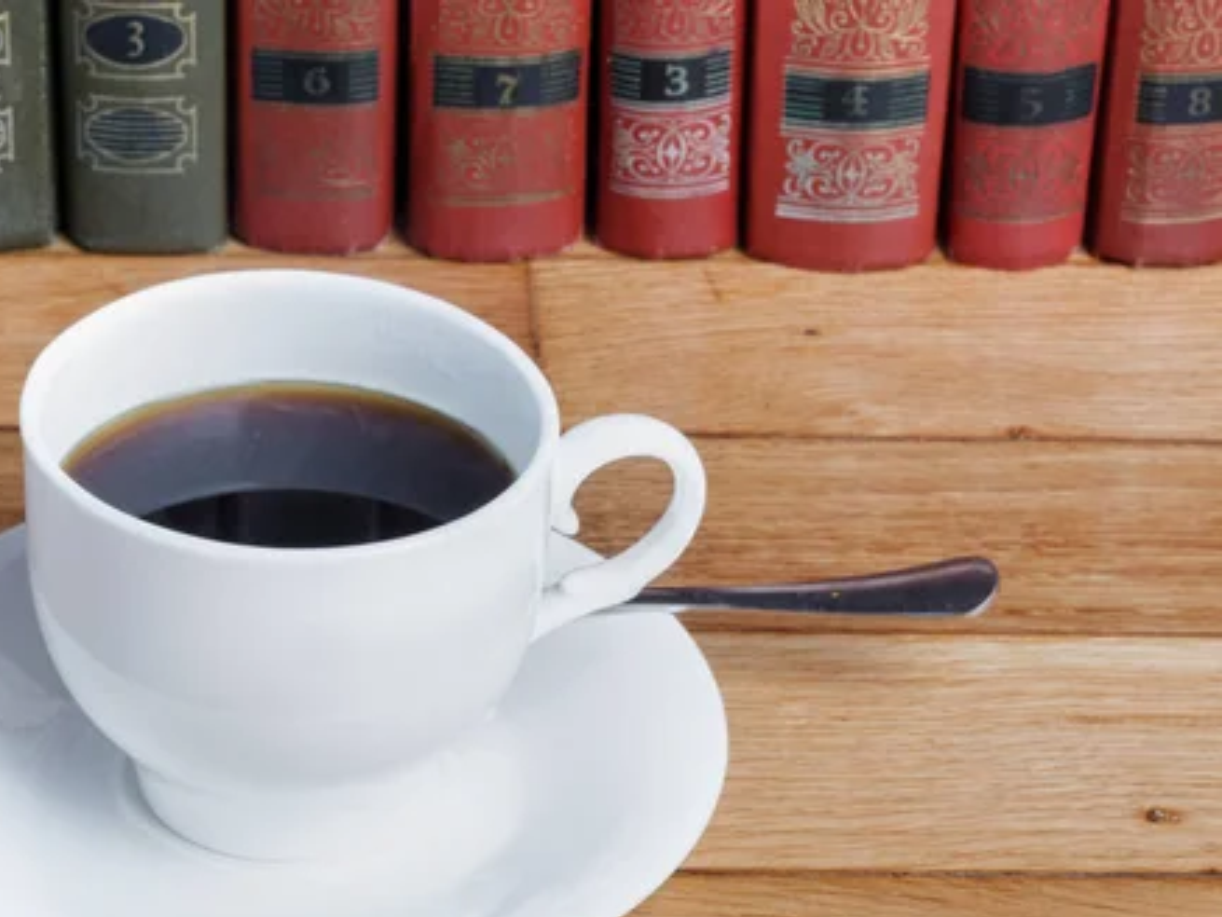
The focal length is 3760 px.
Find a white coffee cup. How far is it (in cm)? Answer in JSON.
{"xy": [311, 627], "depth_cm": 57.7}
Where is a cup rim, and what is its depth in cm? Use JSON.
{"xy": [286, 280], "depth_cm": 64.5}
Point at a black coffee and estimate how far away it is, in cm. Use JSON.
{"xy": [289, 468], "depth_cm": 63.5}
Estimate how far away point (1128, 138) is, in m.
0.889
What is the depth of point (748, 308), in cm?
86.5
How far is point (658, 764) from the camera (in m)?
0.626
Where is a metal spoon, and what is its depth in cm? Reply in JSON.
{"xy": [854, 594], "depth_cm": 68.2}
